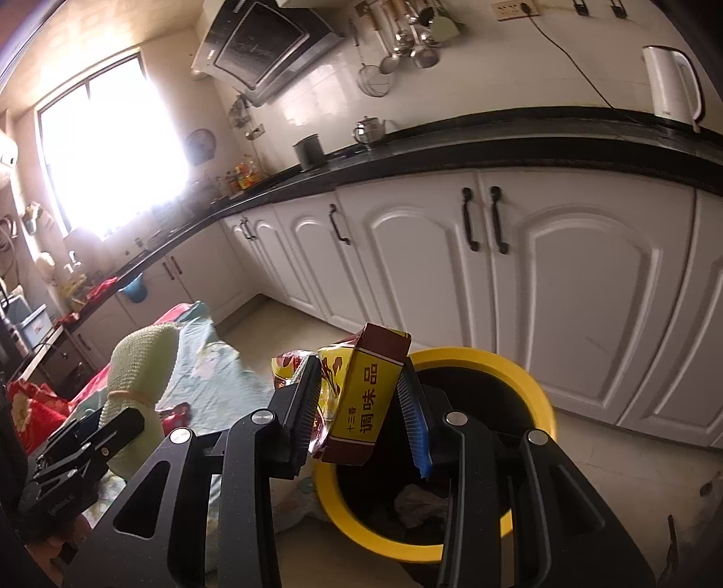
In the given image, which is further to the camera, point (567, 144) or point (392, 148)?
point (392, 148)

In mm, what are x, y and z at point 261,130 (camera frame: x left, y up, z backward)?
(715, 1220, -1679)

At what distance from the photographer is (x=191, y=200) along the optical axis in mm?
1813

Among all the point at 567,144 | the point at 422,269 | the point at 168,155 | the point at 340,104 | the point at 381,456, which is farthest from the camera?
the point at 168,155

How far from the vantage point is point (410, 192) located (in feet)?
1.788

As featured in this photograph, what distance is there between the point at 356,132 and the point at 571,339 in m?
1.022

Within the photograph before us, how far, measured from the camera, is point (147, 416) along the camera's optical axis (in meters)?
0.134

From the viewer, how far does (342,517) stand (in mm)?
214

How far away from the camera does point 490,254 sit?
49.7cm

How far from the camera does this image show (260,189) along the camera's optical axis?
1.243 m

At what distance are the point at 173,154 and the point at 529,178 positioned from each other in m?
2.421

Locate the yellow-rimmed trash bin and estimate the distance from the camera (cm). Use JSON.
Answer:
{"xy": [533, 394], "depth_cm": 25.6}

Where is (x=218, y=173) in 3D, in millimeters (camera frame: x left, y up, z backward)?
(1169, 1021, -1915)

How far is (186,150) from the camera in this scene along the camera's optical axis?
5.617 ft

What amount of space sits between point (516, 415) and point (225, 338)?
1.804 metres

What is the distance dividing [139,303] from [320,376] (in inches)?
69.87

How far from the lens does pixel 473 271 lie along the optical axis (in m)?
0.548
